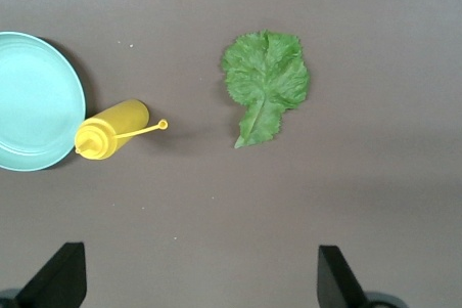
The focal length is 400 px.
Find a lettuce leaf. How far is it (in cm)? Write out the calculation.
Position in the image: (264, 82)
Opposite edges: (258, 31), (275, 133)
Span in pixels = sqrt((275 - 258)**2 + (133 - 31)**2) = 103 px
True span ~ 14.3 cm
Distance = focal length * true span / span in pixels = 400 * 14.3 / 103 = 55.5 cm
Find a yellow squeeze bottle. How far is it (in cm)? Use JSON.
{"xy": [110, 131], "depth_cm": 43.5}
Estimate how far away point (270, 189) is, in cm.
58.2
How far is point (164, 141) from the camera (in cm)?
57.8
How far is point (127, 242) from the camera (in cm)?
61.1
